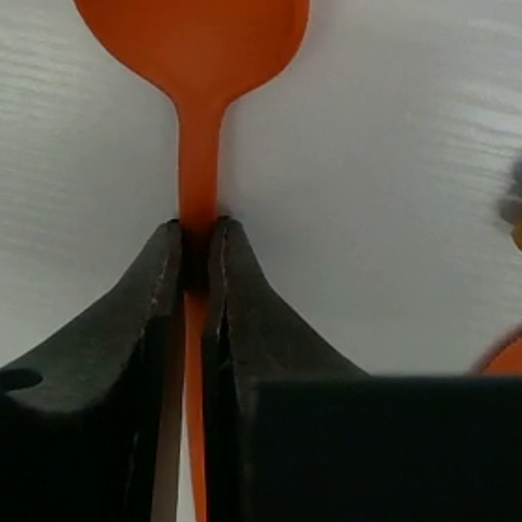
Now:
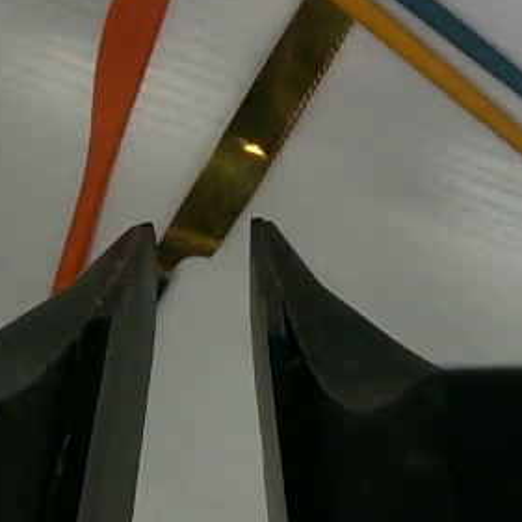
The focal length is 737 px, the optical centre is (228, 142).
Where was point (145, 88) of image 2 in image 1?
hidden
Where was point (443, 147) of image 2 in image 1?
out of view
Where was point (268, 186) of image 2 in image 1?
out of view
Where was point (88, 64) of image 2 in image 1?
hidden
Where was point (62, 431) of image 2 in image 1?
on the gripper
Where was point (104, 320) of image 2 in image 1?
on the gripper
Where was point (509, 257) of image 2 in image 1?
out of view
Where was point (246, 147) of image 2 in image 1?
out of view
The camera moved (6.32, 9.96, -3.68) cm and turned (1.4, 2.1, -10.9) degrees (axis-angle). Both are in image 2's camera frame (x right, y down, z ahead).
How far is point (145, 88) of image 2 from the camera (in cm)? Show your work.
Same point in image 1: hidden, so can't triangulate
Estimated depth ≈ 20.2 cm
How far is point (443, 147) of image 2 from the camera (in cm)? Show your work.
Same point in image 1: out of view, so can't triangulate
Estimated depth ≈ 19.5 cm
